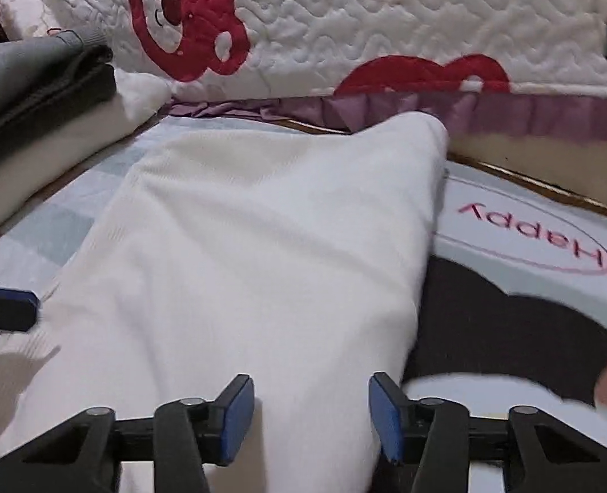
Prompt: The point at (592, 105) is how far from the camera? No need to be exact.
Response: 32 cm.

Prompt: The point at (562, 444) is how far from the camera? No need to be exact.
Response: 7 cm.

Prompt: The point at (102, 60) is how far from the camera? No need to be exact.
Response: 43 cm.

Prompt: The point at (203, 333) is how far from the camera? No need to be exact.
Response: 21 cm.

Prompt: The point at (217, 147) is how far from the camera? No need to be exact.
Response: 33 cm.

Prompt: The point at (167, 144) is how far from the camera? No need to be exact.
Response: 34 cm.

